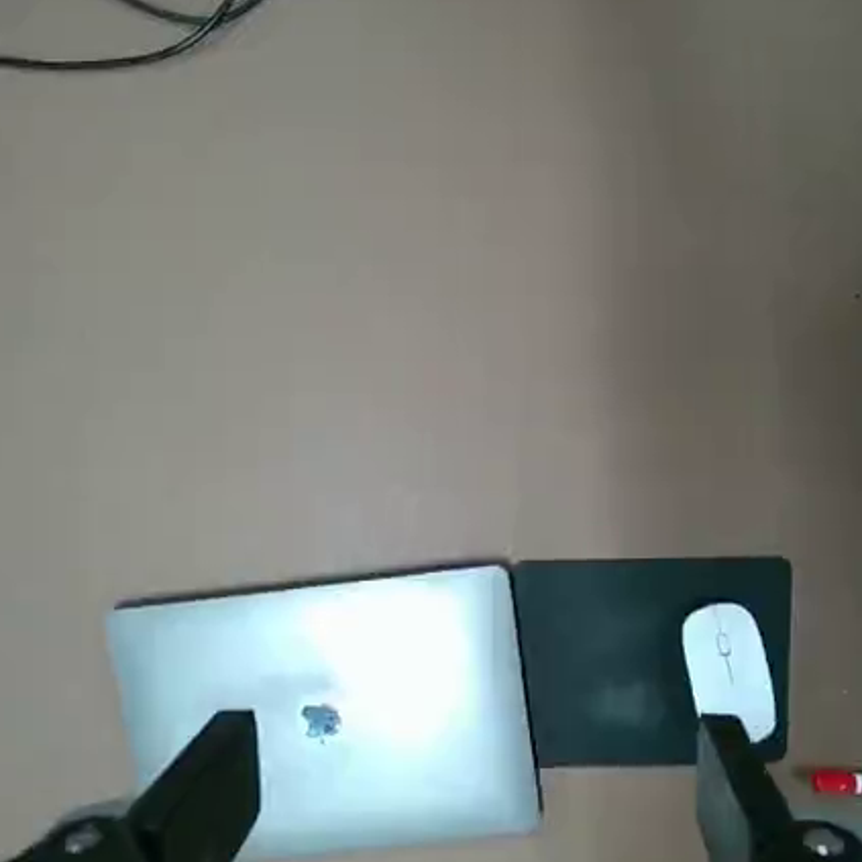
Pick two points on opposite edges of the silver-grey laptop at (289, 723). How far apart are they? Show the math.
Actual span ≈ 30.3 cm
Opposite edges: (131, 742), (521, 697)
Span in pixels = sqrt((521 - 131)^2 + (742 - 697)^2) = 393 px
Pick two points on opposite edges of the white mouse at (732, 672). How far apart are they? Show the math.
Actual span ≈ 5.8 cm
Opposite edges: (692, 681), (769, 665)
Span in pixels = sqrt((769 - 692)^2 + (681 - 665)^2) = 79 px
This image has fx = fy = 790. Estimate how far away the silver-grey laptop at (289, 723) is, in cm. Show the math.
Depth = focal length * actual span / span in pixels = 790 * 30.3 / 393 = 60.9 cm
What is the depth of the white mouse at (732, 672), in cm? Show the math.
Depth = focal length * actual span / span in pixels = 790 * 5.8 / 79 = 58.0 cm
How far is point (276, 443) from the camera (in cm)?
57.9
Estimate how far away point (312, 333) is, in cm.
56.9
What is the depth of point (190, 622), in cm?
58.9
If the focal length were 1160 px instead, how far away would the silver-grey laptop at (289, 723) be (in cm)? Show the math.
Depth = focal length * actual span / span in pixels = 1160 * 30.3 / 393 = 89.4 cm
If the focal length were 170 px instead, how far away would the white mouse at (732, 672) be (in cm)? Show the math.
Depth = focal length * actual span / span in pixels = 170 * 5.8 / 79 = 12.5 cm
